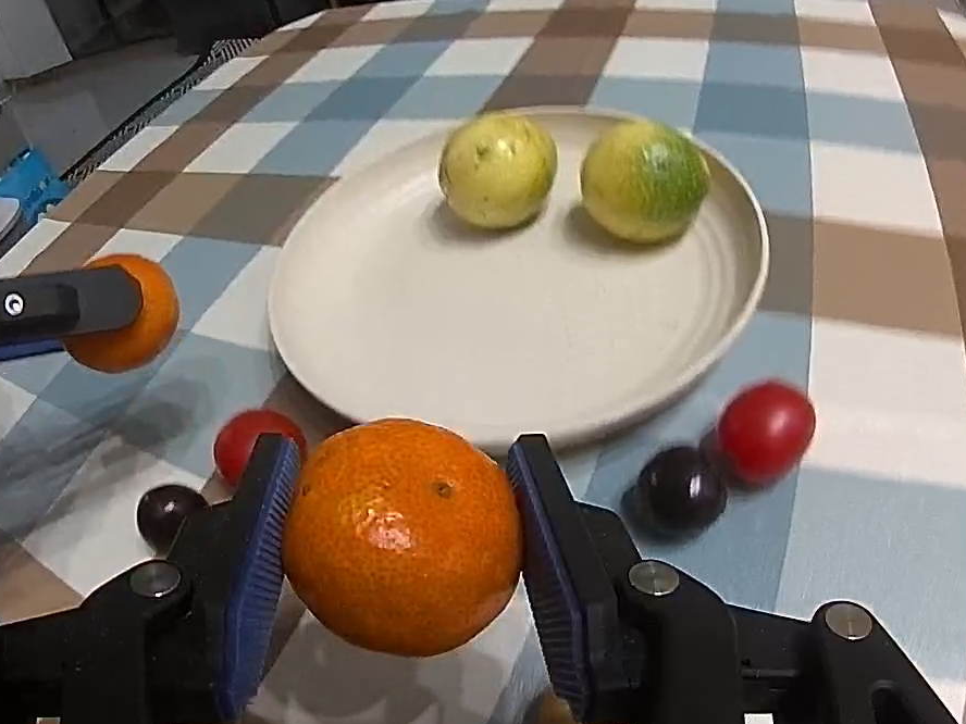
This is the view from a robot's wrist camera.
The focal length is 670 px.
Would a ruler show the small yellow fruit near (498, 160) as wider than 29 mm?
Yes.

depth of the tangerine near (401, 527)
~95 mm.

